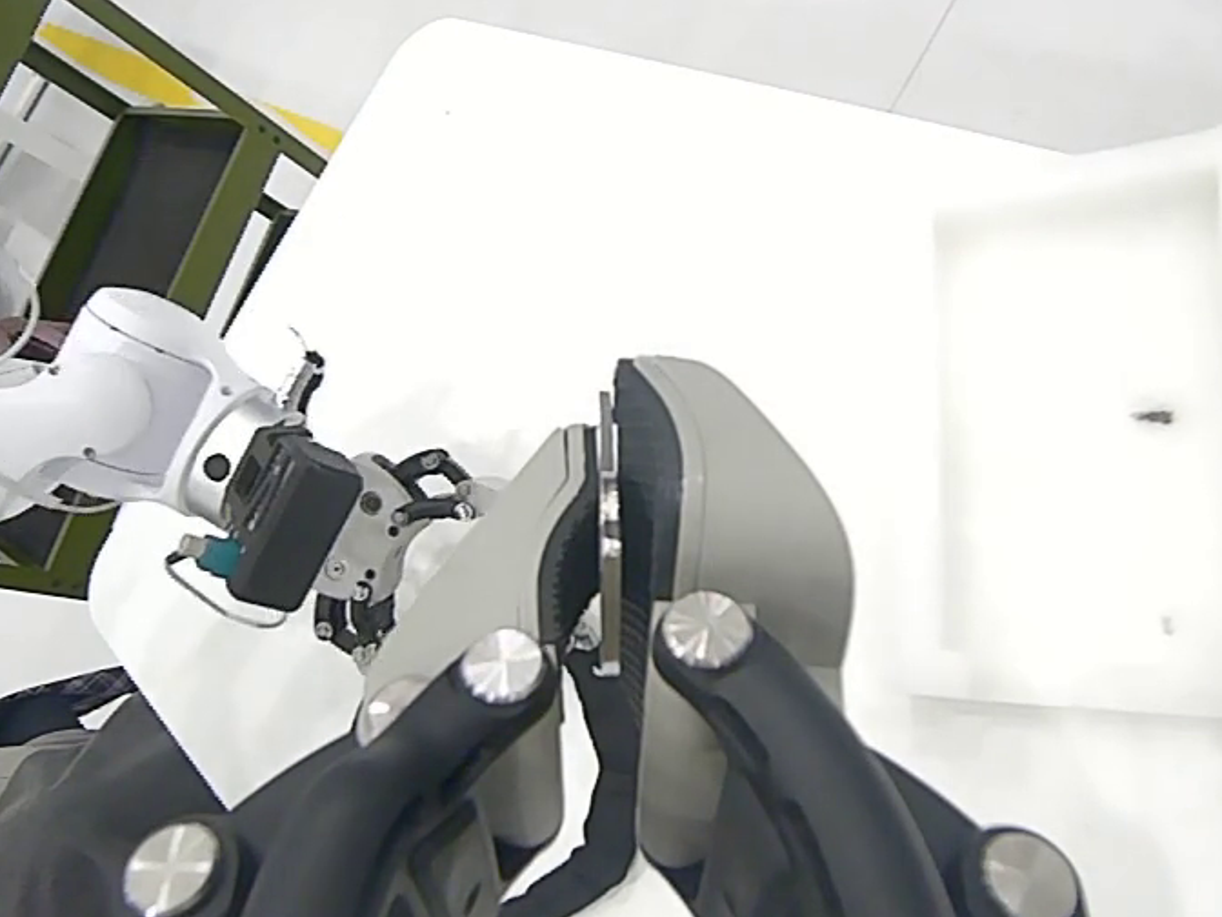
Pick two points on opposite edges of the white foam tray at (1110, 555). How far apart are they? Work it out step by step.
True size: about 25.2 cm
Edges: (1127, 148), (1127, 712)
Apparent size = 712 - 148 = 564 px
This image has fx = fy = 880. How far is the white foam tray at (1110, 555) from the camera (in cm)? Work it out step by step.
Depth = focal length * true size / apparent size = 880 * 25.2 / 564 = 39.3 cm
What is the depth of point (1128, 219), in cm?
40.2
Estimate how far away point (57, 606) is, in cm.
174.5
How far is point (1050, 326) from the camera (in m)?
0.418
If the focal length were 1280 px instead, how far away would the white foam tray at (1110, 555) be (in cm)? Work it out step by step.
Depth = focal length * true size / apparent size = 1280 * 25.2 / 564 = 57.2 cm
